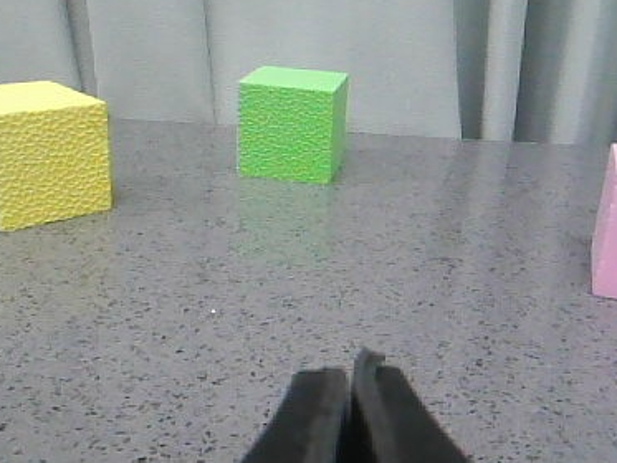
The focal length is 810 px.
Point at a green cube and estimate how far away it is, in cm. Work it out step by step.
Pixel: (291, 108)
Edge pixels: (288, 179), (294, 70)
Apparent size = sqrt((294 - 288)**2 + (179 - 70)**2) = 109 px
Actual size ~ 7.1 cm
Distance = focal length * actual size / apparent size = 810 * 7.1 / 109 = 52.8 cm
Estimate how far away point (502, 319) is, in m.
0.353
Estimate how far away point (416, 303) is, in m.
0.363
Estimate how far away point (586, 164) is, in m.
0.599
